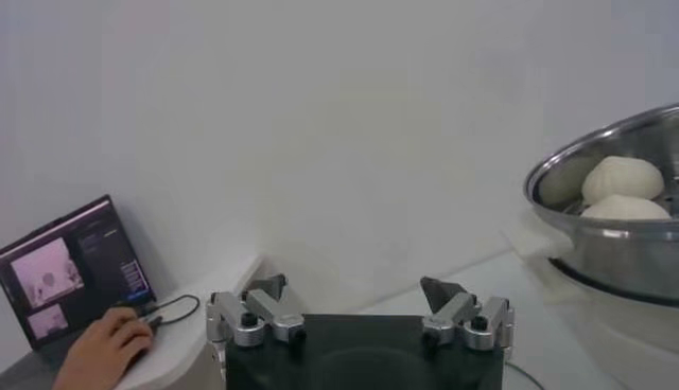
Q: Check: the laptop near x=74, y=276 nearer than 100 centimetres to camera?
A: Yes
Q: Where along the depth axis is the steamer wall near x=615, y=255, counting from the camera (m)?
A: Approx. 0.284 metres
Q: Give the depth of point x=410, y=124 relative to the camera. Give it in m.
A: Approx. 0.663 metres
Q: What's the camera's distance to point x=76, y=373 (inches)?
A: Approx. 17.3 inches
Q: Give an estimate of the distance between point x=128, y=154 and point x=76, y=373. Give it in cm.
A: Approx. 44.2 centimetres
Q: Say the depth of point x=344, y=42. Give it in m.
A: Approx. 0.641 metres
